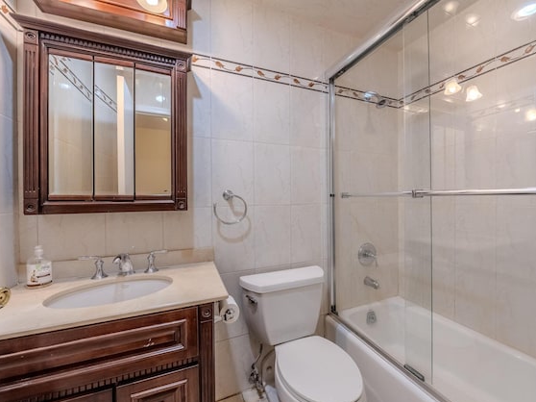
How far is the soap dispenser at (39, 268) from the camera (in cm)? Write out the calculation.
Opposite edges: (39, 244), (39, 286)
Physical size ~ 16.4 cm
Size in pixels = 286 - 244 = 42 px
Focal length ~ 250 px
Distance = focal length * physical size / size in pixels = 250 * 16.4 / 42 = 97.6 cm
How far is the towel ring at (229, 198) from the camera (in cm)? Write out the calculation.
Opposite edges: (212, 207), (248, 207)
Physical size ~ 20.2 cm
Size in pixels = 248 - 212 = 36 px
Distance = focal length * physical size / size in pixels = 250 * 20.2 / 36 = 140.3 cm
